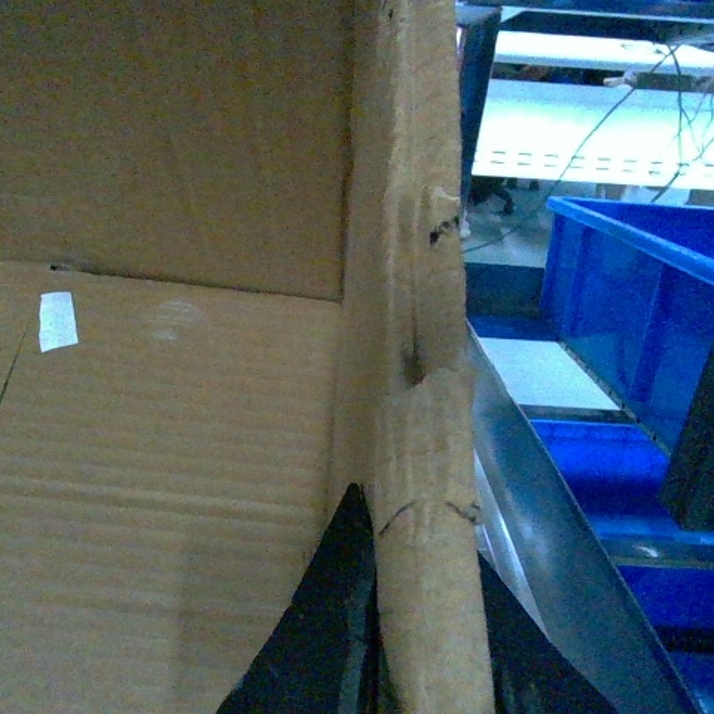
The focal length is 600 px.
Input: What's the small white sticker's width?
Output: ~1.6 cm.
Input: Tell me the distance between the camera and the small white sticker.
Output: ~27.9 cm.
